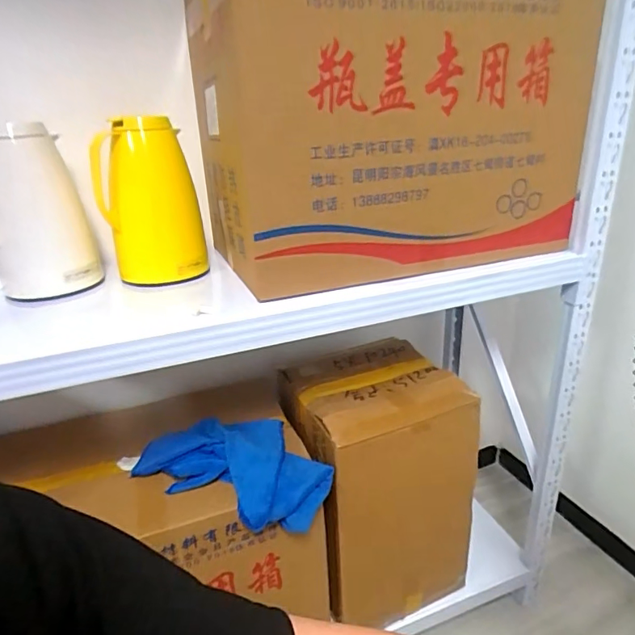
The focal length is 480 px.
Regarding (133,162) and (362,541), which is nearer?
(133,162)

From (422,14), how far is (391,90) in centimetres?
9.8

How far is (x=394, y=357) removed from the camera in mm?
1074

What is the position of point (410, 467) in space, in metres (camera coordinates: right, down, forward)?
(0.177, 0.287, 0.915)

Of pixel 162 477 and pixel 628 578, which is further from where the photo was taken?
pixel 628 578

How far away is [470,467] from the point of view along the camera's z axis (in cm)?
100.6

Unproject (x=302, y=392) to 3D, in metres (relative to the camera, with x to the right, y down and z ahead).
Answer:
(-0.030, 0.149, 0.952)

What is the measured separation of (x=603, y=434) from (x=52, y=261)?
1.536 m

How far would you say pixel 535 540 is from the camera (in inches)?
45.86

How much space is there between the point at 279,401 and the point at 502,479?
3.363 feet

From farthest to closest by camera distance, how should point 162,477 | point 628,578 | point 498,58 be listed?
point 628,578
point 162,477
point 498,58

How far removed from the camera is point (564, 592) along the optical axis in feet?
4.041

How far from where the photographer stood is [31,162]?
755mm

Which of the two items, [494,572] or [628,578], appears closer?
[494,572]

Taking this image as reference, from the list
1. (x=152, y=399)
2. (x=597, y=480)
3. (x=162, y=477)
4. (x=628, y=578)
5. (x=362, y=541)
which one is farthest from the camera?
(x=597, y=480)

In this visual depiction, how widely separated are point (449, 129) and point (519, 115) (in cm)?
11.9

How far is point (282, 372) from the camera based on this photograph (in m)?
1.057

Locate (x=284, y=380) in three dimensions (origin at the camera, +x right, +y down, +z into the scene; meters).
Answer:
(-0.072, 0.137, 1.046)

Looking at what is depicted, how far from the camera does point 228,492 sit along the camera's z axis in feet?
2.621

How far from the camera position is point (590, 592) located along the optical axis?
1.249 m

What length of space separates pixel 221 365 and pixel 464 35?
0.790 m

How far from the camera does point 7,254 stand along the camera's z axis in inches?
29.92

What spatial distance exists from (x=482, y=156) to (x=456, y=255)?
159 mm
